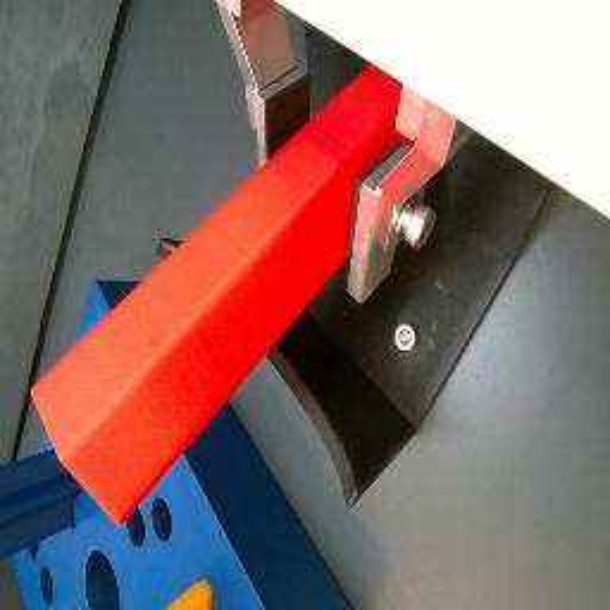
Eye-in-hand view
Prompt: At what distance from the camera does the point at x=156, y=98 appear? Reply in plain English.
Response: Depth: 29.0 centimeters.

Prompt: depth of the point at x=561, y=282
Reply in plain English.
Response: Maybe 15.2 centimeters.

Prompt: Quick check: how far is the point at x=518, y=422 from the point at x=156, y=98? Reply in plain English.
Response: 29.2 centimeters

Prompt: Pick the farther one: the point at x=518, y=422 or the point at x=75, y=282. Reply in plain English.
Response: the point at x=75, y=282

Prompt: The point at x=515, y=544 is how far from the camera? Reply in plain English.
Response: Approximately 16.2 centimeters.

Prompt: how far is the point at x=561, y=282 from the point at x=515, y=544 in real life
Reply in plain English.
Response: Estimated: 8.7 centimeters.

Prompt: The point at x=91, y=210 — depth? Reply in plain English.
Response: The point at x=91, y=210 sits about 34.2 centimeters away.

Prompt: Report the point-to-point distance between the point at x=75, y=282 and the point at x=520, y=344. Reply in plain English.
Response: Around 37.2 centimeters, point to point.

